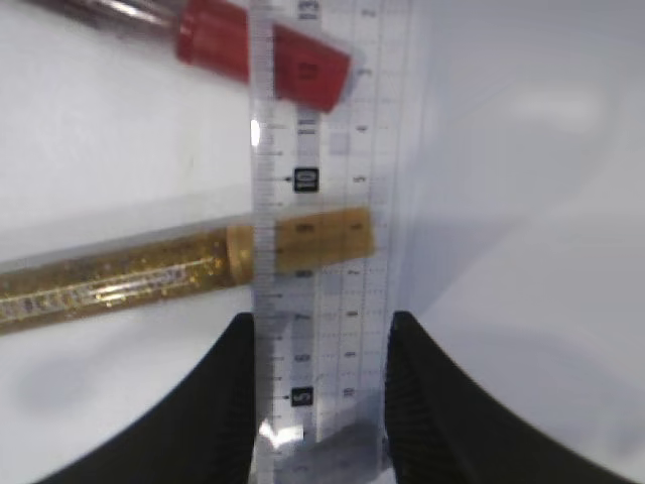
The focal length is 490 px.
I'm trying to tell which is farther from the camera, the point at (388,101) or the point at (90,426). The point at (90,426), it's more distant.
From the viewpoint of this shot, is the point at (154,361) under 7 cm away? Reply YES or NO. NO.
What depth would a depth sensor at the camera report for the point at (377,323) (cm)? It's 12.6 cm away.
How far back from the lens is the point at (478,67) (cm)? Maybe 11.3 cm.
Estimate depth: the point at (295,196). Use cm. Depth: 11.3 cm.
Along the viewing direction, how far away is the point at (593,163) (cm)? About 12.3 cm from the camera.
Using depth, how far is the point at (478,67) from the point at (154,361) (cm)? It comes to 10.9 cm.
